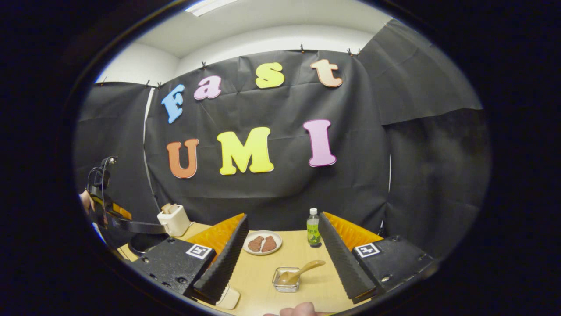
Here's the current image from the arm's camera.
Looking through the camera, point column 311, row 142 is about 79.8 centimeters away.
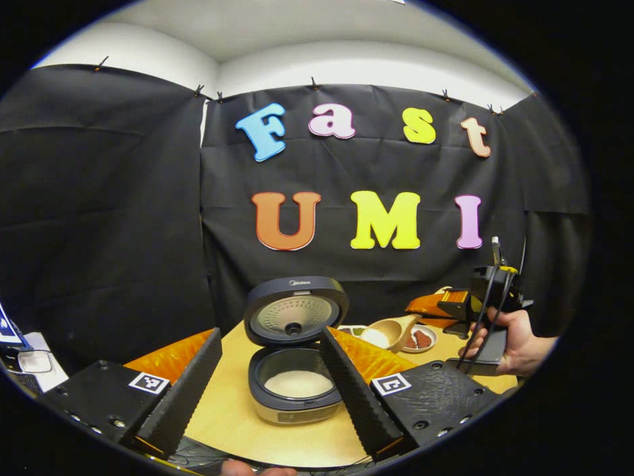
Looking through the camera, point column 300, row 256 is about 97.6 centimeters away.
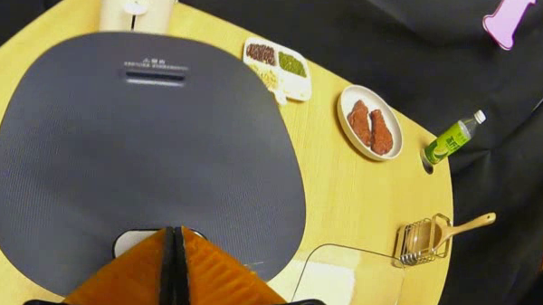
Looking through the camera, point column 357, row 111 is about 59.1 centimeters away.
